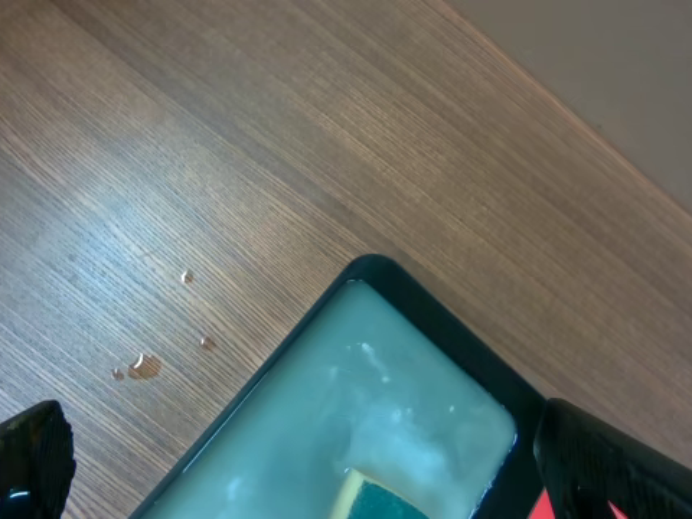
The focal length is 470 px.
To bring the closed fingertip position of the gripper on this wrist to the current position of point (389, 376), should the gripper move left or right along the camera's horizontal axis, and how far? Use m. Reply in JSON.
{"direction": "right", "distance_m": 0.040}

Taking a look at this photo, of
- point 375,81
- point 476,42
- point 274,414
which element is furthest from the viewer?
point 476,42

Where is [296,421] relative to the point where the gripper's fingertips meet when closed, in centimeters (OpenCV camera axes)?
(-2.4, 7.3, 21.1)

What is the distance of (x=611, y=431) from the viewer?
82mm

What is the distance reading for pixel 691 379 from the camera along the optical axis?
0.417 m

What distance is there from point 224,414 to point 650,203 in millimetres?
427

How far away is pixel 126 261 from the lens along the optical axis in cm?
30.3

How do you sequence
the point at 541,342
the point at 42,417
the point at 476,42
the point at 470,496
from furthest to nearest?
the point at 476,42 → the point at 541,342 → the point at 470,496 → the point at 42,417

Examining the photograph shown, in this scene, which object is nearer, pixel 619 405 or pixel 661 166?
pixel 619 405

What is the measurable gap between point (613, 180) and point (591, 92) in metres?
0.083

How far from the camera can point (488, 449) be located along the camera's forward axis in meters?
0.340

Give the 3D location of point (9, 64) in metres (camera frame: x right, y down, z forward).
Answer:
(-0.243, -0.142, 0.315)

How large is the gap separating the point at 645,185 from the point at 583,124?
0.081m

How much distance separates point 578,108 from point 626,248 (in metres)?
0.139

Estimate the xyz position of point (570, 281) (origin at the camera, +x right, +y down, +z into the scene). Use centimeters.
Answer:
(18.7, 1.9, 40.9)

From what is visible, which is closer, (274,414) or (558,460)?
(558,460)

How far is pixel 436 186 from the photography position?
0.396 meters

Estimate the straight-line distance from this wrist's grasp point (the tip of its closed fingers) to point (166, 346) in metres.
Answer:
0.230

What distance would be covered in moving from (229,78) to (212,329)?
201 mm

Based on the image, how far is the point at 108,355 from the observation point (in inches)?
11.18

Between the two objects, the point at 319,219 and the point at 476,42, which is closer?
the point at 319,219

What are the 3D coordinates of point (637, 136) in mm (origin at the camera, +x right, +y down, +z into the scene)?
(265, -113, 450)

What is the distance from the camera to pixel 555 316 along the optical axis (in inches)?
15.54

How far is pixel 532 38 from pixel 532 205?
15.5 cm

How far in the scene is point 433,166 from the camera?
0.401 meters

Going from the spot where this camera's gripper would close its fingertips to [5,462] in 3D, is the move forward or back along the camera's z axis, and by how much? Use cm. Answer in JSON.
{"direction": "back", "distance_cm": 2.4}

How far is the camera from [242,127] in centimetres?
35.8
